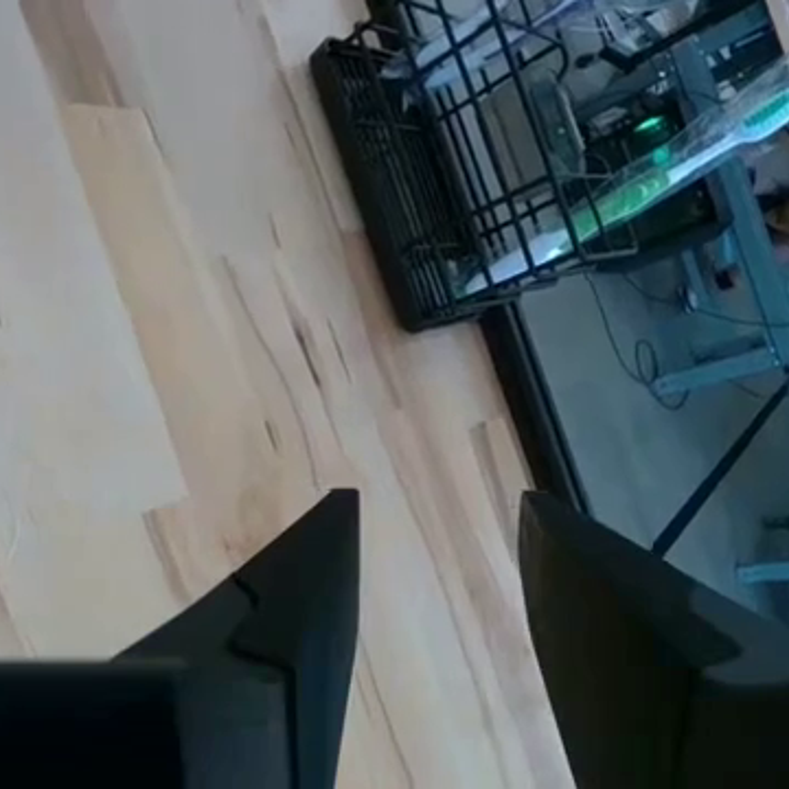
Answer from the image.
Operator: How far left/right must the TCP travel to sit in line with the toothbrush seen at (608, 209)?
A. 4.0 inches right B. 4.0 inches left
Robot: A
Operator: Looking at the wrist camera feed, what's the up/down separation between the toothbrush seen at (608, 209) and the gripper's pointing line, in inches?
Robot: 0.8 inches up
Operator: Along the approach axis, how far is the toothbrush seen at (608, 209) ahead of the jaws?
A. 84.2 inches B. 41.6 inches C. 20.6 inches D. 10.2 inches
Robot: D
